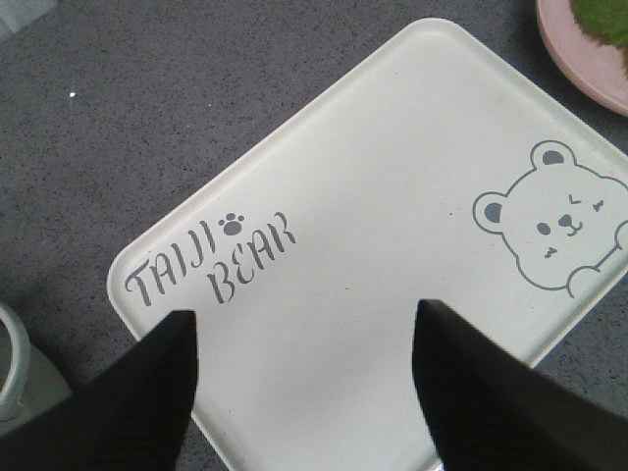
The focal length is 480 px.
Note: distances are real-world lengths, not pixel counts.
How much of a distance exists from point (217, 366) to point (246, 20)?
0.32 metres

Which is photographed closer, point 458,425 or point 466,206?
point 458,425

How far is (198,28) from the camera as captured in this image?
47.1 cm

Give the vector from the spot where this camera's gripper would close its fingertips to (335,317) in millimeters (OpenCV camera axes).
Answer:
(25, 47, 242)

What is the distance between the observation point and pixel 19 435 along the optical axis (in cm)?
6.7

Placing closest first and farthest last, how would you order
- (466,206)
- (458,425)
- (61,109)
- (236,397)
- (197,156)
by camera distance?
1. (458,425)
2. (236,397)
3. (466,206)
4. (197,156)
5. (61,109)

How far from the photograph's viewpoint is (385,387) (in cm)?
34.3

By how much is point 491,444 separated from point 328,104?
0.37 metres

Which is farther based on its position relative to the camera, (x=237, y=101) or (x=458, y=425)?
(x=237, y=101)

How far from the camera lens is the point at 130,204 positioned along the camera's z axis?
0.41 metres

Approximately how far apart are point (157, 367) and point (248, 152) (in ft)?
1.06

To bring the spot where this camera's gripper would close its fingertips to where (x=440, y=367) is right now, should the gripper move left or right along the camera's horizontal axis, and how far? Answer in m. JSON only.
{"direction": "right", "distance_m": 0.028}

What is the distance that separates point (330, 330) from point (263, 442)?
88mm

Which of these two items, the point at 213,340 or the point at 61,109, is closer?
the point at 213,340

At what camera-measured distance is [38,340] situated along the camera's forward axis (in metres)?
0.38

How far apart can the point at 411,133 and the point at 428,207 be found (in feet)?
0.22

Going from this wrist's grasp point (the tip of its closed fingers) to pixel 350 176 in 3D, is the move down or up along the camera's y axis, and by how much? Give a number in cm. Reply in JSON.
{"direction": "up", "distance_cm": 6.2}

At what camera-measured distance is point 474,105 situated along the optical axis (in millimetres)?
413

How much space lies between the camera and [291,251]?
38.2 centimetres

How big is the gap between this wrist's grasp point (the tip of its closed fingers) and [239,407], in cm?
25.2

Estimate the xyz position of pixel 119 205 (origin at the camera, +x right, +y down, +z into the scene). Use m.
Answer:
(-0.153, -0.007, 0.409)

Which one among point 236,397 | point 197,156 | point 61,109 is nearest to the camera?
point 236,397

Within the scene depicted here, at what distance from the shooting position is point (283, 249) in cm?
38.3

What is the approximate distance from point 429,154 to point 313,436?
0.23 m

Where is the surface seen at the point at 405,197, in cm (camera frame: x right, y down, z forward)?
(8.4, -1.4, 39.1)

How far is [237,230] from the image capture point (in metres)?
0.39

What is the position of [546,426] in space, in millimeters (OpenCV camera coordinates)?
(34, 29, 67)
